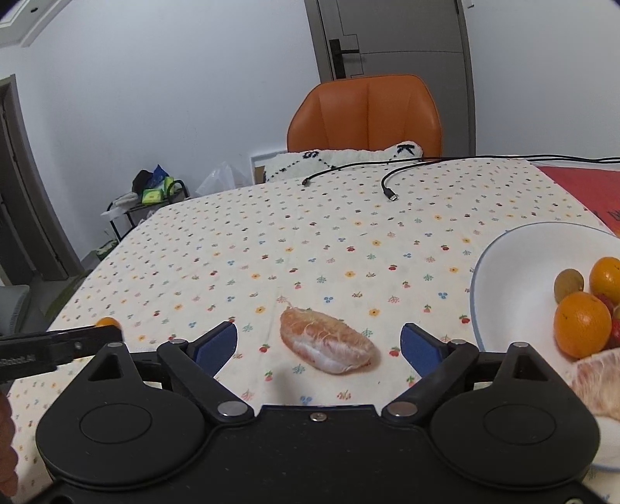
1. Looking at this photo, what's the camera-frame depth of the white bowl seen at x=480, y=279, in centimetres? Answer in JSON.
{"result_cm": 15.7}
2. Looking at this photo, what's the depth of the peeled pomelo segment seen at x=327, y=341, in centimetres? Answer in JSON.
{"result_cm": 16.8}
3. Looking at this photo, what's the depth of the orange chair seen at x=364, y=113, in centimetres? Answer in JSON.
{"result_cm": 80.2}
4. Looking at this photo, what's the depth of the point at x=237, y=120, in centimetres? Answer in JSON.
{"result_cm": 152.9}
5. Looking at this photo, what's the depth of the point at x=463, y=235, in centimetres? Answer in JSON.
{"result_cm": 26.1}
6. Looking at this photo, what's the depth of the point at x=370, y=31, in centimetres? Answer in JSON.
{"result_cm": 119.6}
